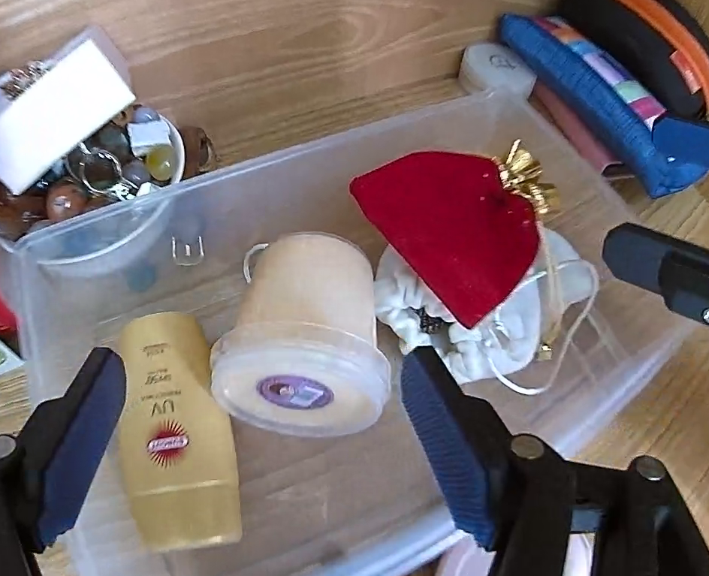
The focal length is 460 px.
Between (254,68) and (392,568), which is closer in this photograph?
(392,568)

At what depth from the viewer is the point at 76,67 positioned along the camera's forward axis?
141mm

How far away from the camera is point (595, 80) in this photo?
289mm

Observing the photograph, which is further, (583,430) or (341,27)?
(341,27)

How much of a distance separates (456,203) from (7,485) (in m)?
0.184

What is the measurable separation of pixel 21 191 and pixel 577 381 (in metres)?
0.296

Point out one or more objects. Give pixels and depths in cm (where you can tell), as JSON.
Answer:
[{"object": "white box", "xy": [55, 118], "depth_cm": 15.0}, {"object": "clear plastic bin", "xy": [634, 358]}, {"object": "white drawstring pouch", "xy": [491, 336], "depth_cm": 20.4}, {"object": "yellow sunscreen bottle", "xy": [176, 426], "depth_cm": 16.7}, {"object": "gold bow", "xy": [526, 179], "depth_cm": 19.8}, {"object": "beige jar", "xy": [307, 328], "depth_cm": 15.3}]

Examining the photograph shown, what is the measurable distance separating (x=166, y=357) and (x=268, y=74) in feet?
0.636

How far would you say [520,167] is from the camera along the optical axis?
0.651 feet

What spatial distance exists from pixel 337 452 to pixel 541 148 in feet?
0.597

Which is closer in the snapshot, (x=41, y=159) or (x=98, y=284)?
(x=41, y=159)

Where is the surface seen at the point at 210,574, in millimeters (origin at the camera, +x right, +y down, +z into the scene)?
(-54, 125, 163)

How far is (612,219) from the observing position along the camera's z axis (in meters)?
0.201

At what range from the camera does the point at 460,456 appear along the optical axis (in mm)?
87

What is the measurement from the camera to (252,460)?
0.630 ft

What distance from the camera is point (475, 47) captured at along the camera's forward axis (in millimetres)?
343

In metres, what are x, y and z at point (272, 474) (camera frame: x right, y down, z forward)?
(-0.033, 0.083, 0.191)

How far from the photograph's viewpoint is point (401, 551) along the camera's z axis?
0.384ft
